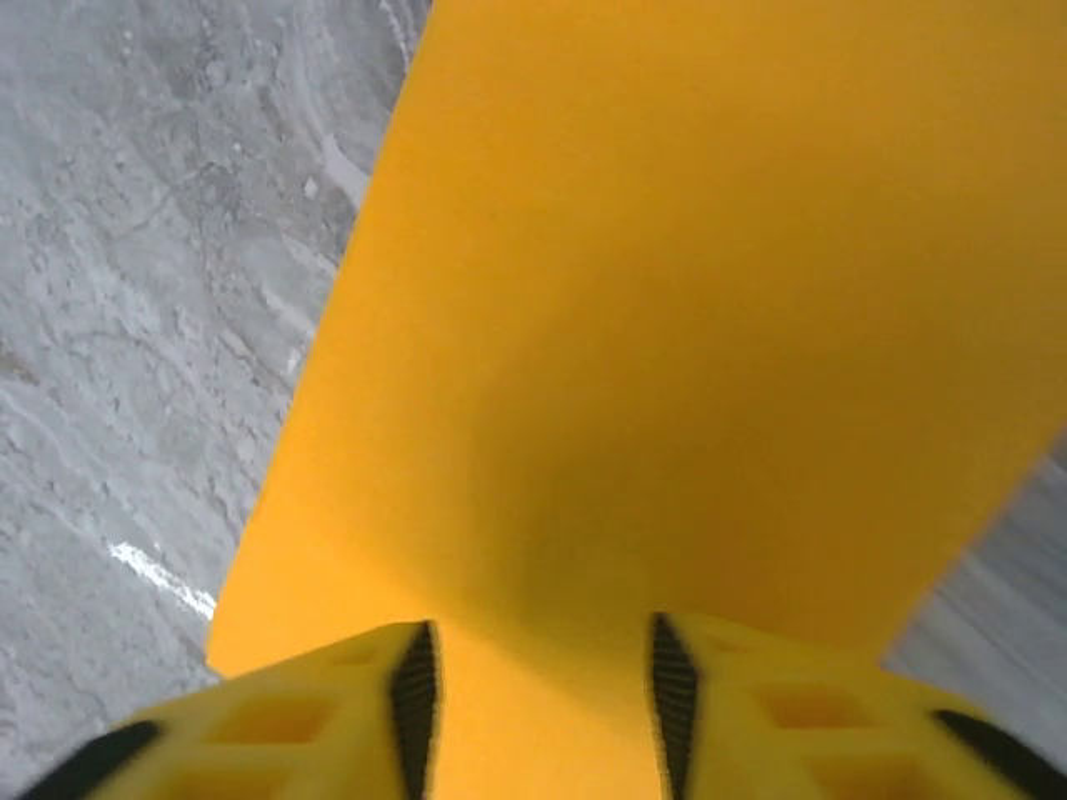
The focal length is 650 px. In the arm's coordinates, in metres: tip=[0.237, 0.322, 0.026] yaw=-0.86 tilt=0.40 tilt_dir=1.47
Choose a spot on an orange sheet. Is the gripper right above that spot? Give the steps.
Orange sheet: pixel (694, 329)
Where the gripper would land: (564, 606)
Error right in the picture ≈ 0.020 m
Error up in the picture ≈ 0.045 m
Picture right, in the arm's axes = (cos(yaw), sin(yaw)) = (cos(-0.86), sin(-0.86)) = (0.652, -0.758)
Picture up, in the arm's axes = (-sin(yaw), cos(yaw)) = (0.758, 0.652)
Move = error right · picture right + error up · picture up = 0.020 · (0.652, -0.758) + 0.045 · (0.758, 0.652) = (0.047, 0.014) m
Target = tip + move = (0.237, 0.322) + (0.047, 0.014) = (0.284, 0.336) m
Distance to move = √(0.047² + 0.014²) = 0.049 m
Lined up (within 0.02 m)? 0.049 ≥ 0.02, so no
